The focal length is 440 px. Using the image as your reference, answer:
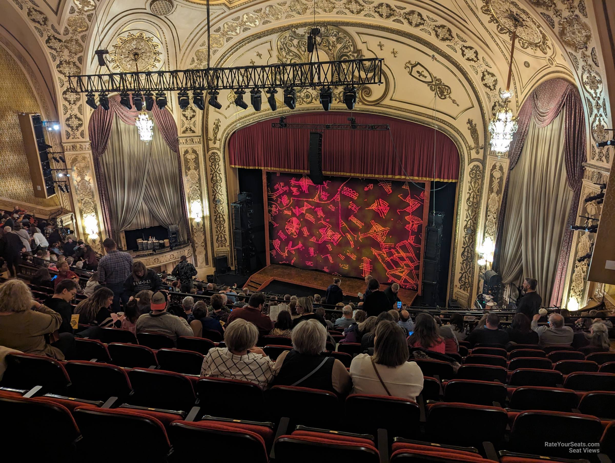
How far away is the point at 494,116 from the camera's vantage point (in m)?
9.82

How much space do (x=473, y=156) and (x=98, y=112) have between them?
965 cm

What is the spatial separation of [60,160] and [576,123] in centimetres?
1138

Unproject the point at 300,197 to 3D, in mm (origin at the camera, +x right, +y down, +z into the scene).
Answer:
(-229, -1078, 13703)

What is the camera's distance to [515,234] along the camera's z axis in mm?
9148

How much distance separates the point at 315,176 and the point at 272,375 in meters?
10.0

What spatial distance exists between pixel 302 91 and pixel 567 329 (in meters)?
9.12

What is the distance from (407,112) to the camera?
1105 cm

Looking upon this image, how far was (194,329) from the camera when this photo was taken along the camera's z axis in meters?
4.44

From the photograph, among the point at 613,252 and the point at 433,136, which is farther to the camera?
the point at 433,136

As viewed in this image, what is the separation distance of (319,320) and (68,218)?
29.9ft

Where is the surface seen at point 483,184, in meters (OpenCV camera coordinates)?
(4.22, -1.12, 10.49)

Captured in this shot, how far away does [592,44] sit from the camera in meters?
5.60

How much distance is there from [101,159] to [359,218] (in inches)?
292

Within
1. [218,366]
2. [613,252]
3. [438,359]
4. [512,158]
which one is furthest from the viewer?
[512,158]

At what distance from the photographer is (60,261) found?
683 cm

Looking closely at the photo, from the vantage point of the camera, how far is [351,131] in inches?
475

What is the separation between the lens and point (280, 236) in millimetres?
14445

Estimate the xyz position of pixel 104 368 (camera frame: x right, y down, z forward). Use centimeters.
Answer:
(-137, 92, 294)

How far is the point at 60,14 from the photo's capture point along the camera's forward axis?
9.11 m

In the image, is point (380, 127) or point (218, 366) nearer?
point (218, 366)

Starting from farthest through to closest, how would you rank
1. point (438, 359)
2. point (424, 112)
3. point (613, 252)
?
point (424, 112)
point (613, 252)
point (438, 359)

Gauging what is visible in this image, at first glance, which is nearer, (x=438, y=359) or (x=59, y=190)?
(x=438, y=359)
